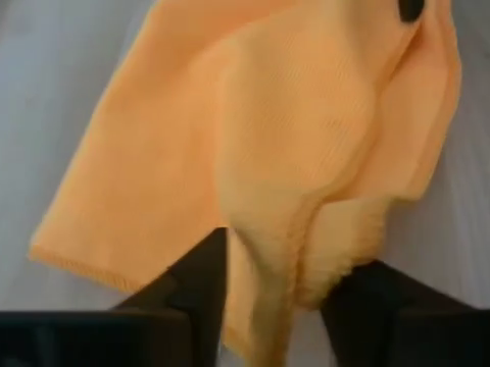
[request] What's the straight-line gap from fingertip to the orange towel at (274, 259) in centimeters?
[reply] 1.6 centimetres.
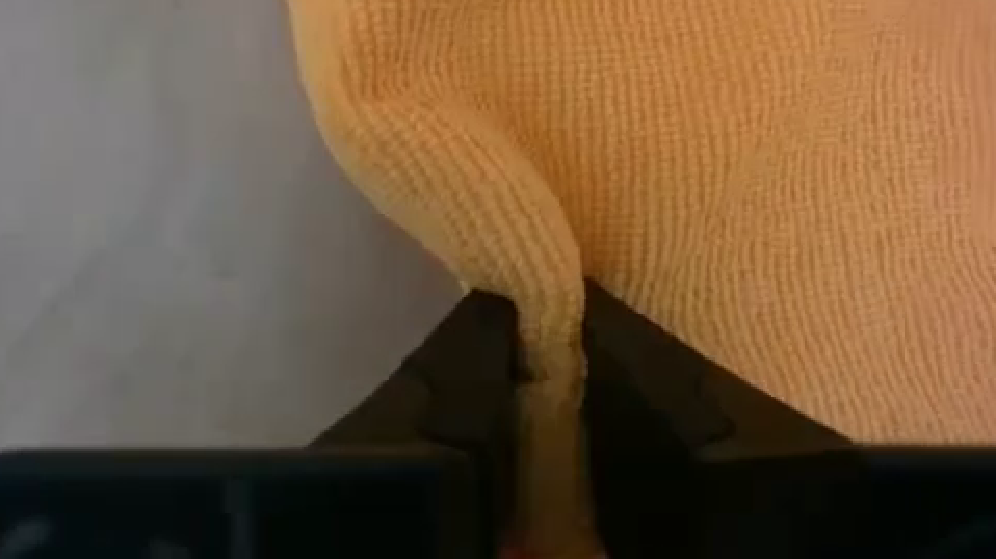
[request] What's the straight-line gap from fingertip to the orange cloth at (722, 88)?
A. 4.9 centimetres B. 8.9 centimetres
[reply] A
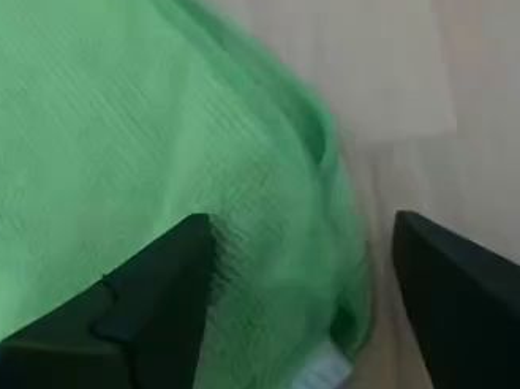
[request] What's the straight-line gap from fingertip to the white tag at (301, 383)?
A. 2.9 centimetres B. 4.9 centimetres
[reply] A
